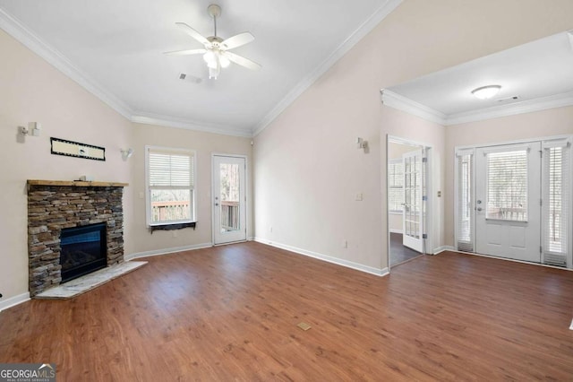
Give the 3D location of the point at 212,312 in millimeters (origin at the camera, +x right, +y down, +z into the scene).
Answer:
(-813, 1335, 2898)

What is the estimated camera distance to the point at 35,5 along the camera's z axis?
9.19ft

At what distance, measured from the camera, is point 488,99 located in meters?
4.49

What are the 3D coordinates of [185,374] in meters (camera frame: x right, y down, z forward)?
(-0.74, 1.34, 1.92)

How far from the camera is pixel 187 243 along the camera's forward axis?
591 centimetres

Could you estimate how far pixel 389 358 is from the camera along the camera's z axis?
2.09 m

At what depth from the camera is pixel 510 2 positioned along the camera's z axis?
8.96 ft

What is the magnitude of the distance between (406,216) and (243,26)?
15.8ft

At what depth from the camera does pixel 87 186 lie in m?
4.04

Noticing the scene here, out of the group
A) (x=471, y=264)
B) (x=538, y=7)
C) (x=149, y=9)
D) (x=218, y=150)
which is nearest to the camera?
(x=538, y=7)

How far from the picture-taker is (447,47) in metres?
3.23

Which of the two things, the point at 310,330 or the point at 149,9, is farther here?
the point at 149,9

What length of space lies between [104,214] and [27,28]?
2685 mm

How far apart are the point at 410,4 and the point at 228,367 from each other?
4615 millimetres

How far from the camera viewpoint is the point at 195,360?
2088mm

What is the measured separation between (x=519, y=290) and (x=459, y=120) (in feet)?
11.1

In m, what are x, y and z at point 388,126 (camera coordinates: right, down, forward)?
(1.58, -0.99, 4.09)

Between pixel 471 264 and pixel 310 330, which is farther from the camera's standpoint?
pixel 471 264

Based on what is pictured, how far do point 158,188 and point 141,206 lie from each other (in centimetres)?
50

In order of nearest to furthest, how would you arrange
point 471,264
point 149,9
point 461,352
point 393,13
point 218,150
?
point 461,352, point 149,9, point 393,13, point 471,264, point 218,150

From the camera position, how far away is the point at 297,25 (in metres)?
3.77

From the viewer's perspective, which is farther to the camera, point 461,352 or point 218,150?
point 218,150

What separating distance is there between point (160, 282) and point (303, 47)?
422 centimetres
